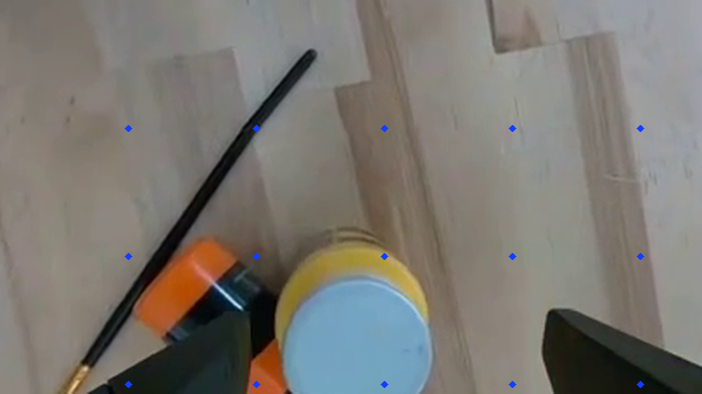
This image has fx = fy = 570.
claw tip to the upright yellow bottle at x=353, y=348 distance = 12 mm.
